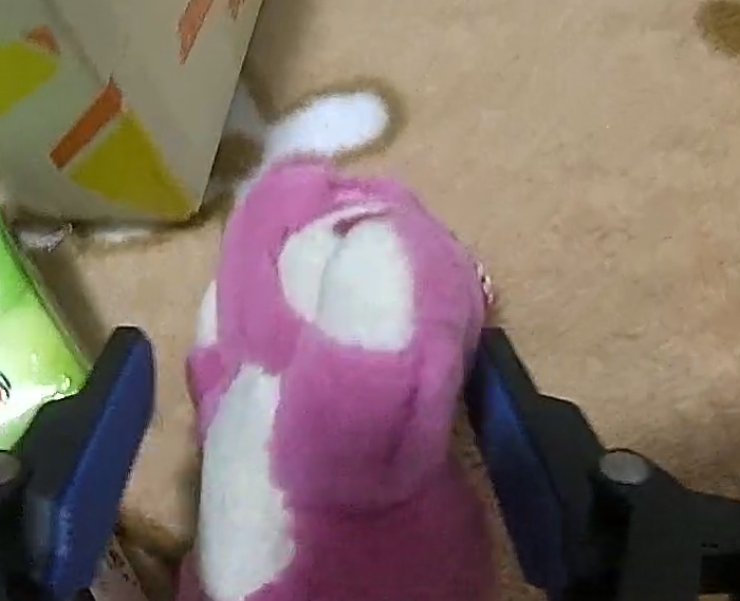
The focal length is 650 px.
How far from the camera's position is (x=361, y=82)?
0.595 ft

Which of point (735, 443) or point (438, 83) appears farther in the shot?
point (438, 83)

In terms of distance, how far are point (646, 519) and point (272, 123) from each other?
148 millimetres

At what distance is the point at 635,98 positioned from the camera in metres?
0.16

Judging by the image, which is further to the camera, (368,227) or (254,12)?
(254,12)

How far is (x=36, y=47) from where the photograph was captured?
112 mm

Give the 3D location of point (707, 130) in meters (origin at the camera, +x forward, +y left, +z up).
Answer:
(0.150, -0.089, 0.040)

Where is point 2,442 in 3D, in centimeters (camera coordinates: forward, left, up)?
(11.9, 7.5, -3.3)

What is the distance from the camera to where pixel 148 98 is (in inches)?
5.43

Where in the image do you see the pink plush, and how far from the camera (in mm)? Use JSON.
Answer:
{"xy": [345, 425], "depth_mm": 84}

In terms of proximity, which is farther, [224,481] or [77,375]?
[77,375]

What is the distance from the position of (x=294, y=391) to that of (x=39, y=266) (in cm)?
12.1

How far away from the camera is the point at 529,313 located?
0.14 meters

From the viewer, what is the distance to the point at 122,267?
6.70 inches

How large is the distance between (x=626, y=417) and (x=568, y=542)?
0.06m

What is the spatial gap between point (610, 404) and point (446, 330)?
67 millimetres

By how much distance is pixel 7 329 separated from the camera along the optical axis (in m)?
0.13

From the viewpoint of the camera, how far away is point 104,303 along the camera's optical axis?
0.544ft
